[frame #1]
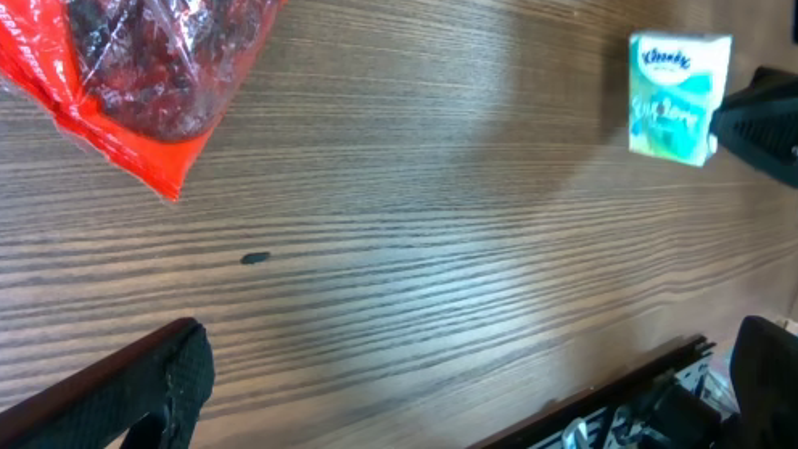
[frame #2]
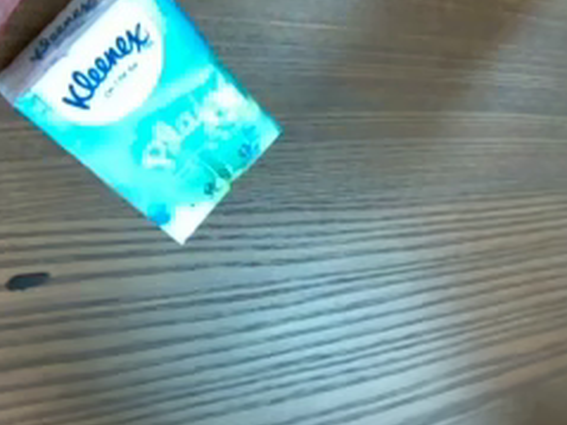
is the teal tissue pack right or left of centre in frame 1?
Right.
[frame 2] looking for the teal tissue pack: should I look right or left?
Left.
